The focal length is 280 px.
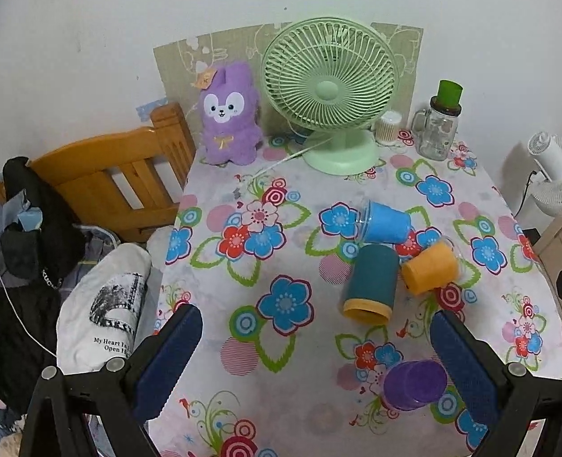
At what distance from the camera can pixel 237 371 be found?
1.138 ft

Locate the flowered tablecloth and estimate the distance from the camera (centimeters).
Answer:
[294, 421], 29.5 centimeters

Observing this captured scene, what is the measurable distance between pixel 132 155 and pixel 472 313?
0.824 metres

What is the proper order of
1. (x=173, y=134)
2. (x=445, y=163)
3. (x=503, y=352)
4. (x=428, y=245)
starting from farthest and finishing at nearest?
1. (x=173, y=134)
2. (x=445, y=163)
3. (x=428, y=245)
4. (x=503, y=352)

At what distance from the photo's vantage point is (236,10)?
421 millimetres

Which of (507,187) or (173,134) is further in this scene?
(507,187)

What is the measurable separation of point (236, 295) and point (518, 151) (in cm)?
100.4

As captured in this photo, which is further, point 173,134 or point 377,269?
point 173,134

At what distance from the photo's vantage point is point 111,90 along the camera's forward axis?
1.728ft

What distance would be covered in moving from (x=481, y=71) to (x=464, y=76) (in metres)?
0.058

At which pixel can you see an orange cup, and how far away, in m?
(430, 267), 0.345 m

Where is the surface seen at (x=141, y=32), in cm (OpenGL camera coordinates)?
(-32.2, 41.9, -42.8)

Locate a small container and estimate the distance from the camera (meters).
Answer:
(388, 128), 0.567 meters

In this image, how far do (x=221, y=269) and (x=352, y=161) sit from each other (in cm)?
34.0

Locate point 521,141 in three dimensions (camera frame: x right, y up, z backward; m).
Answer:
(0.810, 0.305, -0.634)

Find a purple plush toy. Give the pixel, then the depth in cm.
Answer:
(229,117), 53.1 cm

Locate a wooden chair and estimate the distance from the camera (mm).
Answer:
[111, 180], 726 mm

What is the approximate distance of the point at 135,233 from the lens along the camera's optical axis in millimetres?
896

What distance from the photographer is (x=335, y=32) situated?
303 mm

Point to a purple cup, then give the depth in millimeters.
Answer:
[415, 383], 240 millimeters

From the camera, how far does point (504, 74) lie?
1.544 feet

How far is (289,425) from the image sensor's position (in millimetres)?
293

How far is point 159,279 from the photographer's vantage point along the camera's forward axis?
0.657 meters
